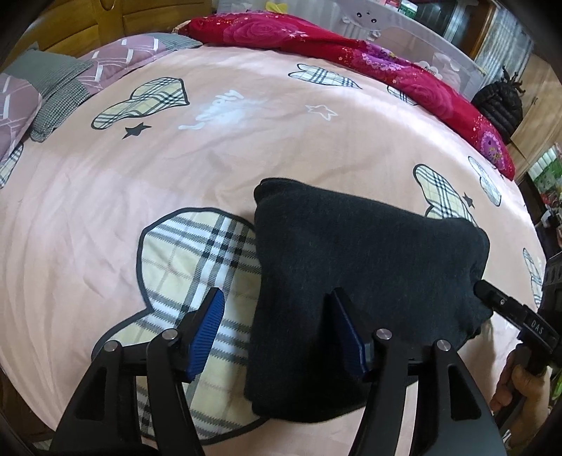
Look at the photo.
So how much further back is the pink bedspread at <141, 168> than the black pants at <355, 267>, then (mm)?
75
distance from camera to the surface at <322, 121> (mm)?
315
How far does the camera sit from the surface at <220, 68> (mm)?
377
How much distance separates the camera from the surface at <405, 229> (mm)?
135
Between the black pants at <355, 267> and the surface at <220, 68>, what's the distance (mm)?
506
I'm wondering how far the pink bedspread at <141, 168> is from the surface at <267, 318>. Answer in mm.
208
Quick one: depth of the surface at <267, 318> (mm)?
117
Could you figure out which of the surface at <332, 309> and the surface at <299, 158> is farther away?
surface at <299, 158>
